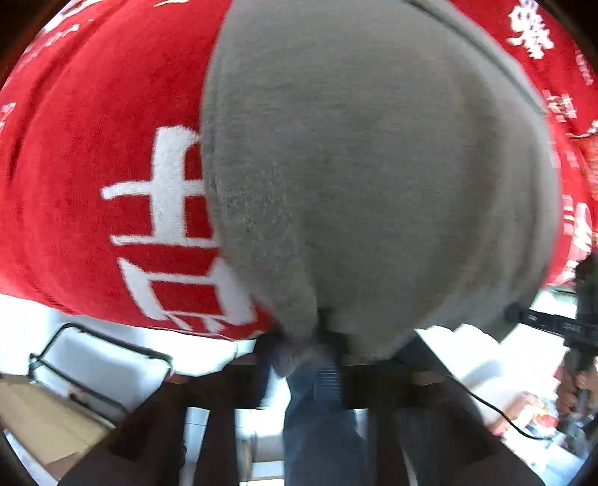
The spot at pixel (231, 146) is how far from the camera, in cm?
7.0cm
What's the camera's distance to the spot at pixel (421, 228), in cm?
8.4cm
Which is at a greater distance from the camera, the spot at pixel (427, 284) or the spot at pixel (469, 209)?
the spot at pixel (427, 284)
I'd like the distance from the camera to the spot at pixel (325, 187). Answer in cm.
7.7cm
